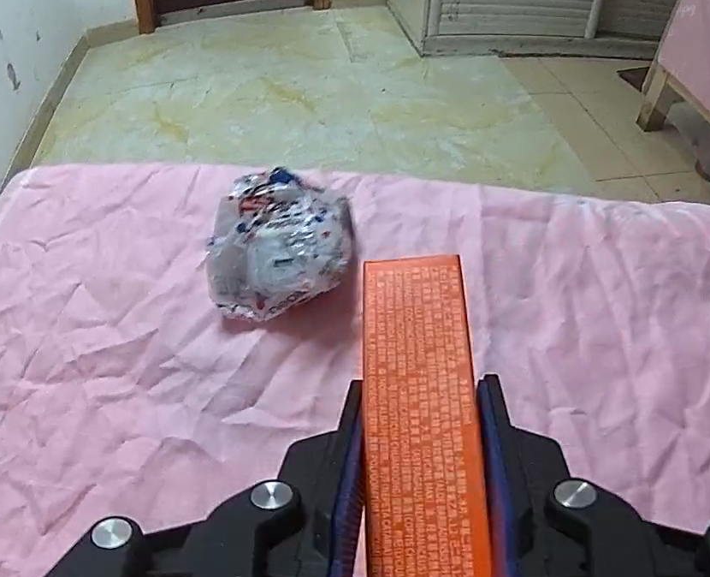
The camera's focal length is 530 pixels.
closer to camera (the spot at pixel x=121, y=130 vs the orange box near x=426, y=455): orange box near x=426, y=455
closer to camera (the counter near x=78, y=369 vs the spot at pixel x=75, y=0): counter near x=78, y=369
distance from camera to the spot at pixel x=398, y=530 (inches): 3.6
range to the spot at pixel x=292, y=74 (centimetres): 183.2
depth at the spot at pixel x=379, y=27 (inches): 82.6
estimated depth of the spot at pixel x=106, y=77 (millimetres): 1898
